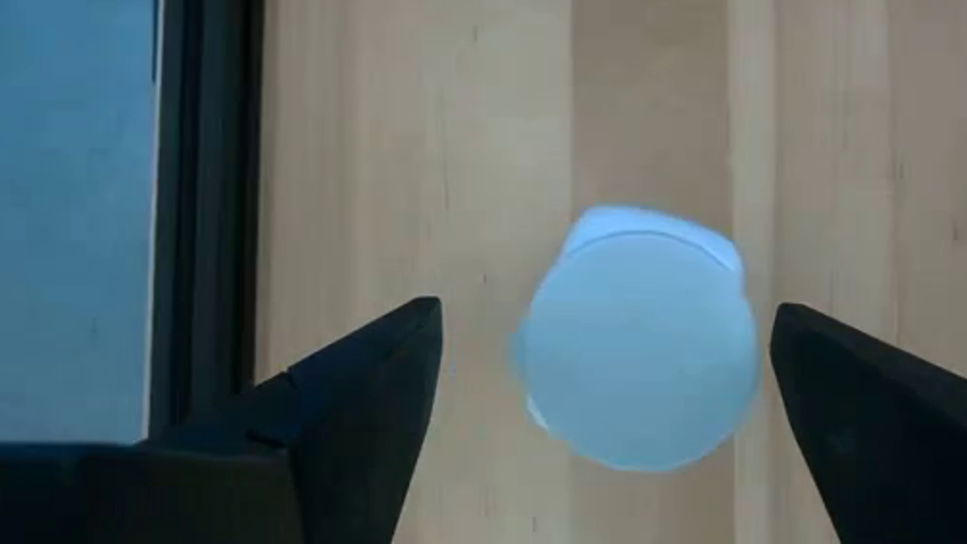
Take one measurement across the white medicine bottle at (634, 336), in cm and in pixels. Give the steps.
True span ≈ 3.7 cm
Opposite edges: (533, 295), (753, 386)
Span in pixels = √((753 - 533)² + (386 - 295)²) = 238 px
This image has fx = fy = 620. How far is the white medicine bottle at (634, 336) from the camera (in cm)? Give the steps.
Distance = focal length · true span / span in pixels = 620 · 3.7 / 238 = 9.6 cm
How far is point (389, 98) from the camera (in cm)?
19.1
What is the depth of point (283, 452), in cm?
5.8
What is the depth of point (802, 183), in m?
0.179
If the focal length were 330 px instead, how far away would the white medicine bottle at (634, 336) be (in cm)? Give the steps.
Distance = focal length · true span / span in pixels = 330 · 3.7 / 238 = 5.1 cm
